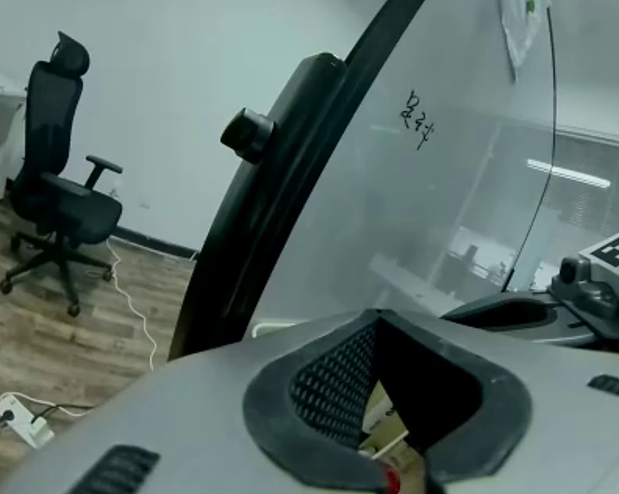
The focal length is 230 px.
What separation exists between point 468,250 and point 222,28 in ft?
6.877

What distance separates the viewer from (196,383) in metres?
0.064

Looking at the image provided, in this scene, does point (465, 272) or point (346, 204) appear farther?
point (465, 272)

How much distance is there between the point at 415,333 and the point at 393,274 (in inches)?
6.43

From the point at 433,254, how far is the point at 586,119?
2.155 metres

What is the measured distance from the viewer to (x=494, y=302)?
159 millimetres

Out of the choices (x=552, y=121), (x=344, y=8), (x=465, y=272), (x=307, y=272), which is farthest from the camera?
(x=344, y=8)

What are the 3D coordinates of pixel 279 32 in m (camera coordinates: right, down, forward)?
(-0.359, -1.685, 1.458)

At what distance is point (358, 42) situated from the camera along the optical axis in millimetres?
110

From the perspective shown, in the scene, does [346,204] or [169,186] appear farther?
[169,186]

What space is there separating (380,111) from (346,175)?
2.00 inches

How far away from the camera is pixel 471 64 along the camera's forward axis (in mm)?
152

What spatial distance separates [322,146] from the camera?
0.129 meters

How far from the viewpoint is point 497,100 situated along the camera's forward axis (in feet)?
0.674

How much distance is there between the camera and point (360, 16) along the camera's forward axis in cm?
156.8

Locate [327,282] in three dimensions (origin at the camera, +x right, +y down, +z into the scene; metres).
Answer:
(0.013, 0.028, 0.188)

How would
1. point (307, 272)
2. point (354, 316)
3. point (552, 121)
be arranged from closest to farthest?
point (354, 316) < point (307, 272) < point (552, 121)

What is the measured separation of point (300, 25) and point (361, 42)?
2.193m

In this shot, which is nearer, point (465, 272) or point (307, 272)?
point (307, 272)

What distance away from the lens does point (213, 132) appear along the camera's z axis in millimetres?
1703

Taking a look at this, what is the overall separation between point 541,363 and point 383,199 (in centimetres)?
15.2

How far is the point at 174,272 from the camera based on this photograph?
1907 mm

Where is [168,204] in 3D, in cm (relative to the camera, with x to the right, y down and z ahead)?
(-115.0, -29.9, 184.9)
